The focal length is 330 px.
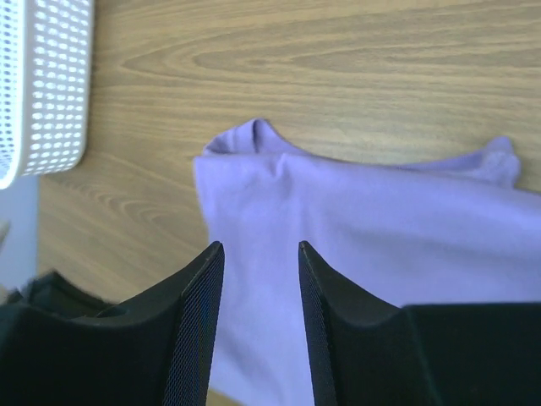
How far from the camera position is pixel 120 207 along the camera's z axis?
407mm

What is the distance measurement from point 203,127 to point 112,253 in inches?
8.89

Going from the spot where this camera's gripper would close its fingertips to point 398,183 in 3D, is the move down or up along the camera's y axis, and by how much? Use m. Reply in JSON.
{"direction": "up", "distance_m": 0.033}

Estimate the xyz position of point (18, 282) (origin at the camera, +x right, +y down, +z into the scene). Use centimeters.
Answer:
(-46.9, 14.4, 60.4)

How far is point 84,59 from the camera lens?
39.8 centimetres

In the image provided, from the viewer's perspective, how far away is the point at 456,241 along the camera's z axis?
193 millimetres

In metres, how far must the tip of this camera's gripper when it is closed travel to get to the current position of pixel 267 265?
0.130

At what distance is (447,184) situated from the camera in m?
0.196

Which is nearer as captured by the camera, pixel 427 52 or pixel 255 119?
pixel 427 52

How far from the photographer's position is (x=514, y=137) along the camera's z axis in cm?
18.0

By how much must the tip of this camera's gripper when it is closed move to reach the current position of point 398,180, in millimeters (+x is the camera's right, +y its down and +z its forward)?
(85, -35, 59)

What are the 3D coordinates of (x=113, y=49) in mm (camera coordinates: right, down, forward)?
(-189, -185, 391)

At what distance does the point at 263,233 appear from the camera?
0.903 feet

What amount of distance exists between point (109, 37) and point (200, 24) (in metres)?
0.159

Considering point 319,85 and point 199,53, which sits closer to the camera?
point 319,85

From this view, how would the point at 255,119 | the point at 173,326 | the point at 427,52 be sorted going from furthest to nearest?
1. the point at 255,119
2. the point at 427,52
3. the point at 173,326

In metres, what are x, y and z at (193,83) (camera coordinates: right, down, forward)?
(-0.076, -0.117, 0.318)

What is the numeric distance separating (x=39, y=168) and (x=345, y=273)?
0.387 metres

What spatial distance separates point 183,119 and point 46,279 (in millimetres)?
186

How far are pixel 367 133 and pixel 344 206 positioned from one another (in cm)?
5.3

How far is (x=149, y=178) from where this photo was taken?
36.9cm

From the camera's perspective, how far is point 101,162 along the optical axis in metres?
0.425

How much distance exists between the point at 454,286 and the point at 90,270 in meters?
0.455

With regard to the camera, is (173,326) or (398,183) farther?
(398,183)

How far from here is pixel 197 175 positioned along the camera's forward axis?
0.313 metres

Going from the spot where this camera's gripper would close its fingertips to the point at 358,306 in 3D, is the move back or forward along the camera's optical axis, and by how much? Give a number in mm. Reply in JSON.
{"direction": "back", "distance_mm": 72}

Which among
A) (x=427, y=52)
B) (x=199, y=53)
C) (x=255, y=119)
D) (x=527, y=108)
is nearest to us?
(x=527, y=108)
